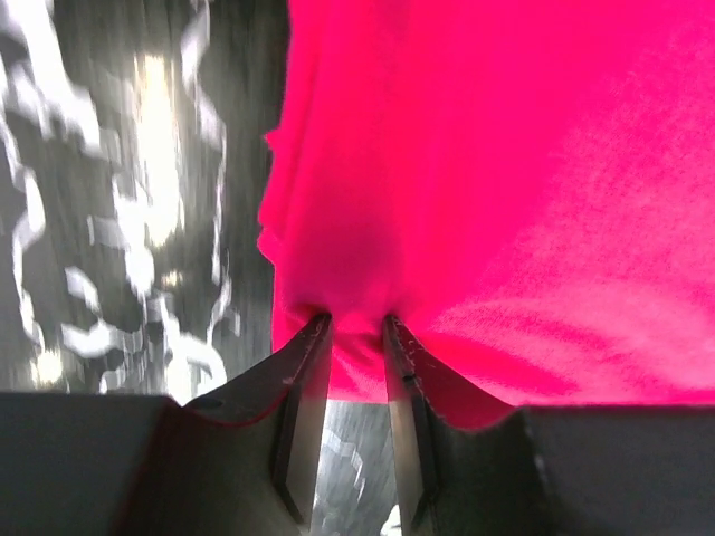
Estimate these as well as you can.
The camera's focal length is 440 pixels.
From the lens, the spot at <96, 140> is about 4.5 inches away.
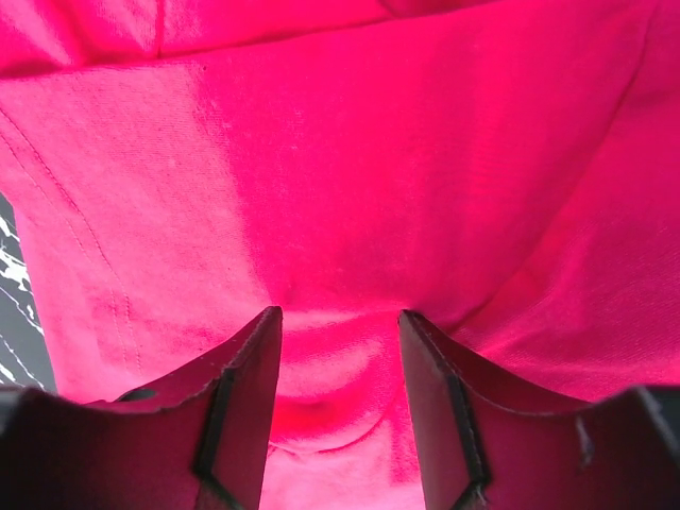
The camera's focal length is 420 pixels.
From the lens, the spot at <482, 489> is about 2.6 inches away.
